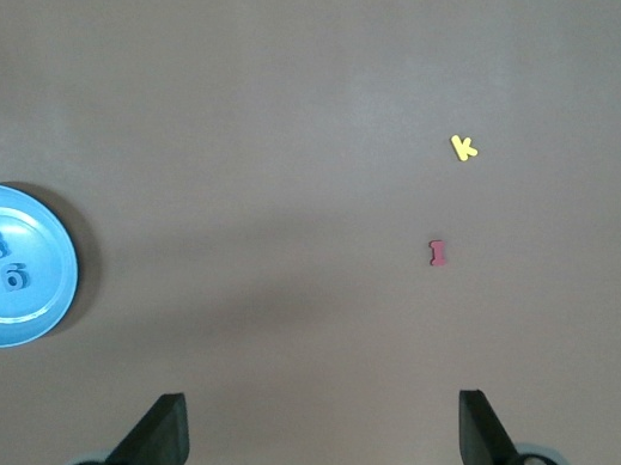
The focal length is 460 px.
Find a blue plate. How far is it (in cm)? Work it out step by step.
Position in the image: (23, 264)
Opposite edges: (23, 193), (23, 342)
Apparent span = 342 - 193 = 149 px
Physical span ≈ 18.4 cm
Depth = focal length · physical span / apparent span = 460 · 18.4 / 149 = 56.8 cm
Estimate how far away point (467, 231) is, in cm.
58.8
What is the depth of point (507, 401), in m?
0.625
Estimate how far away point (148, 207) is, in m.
0.565
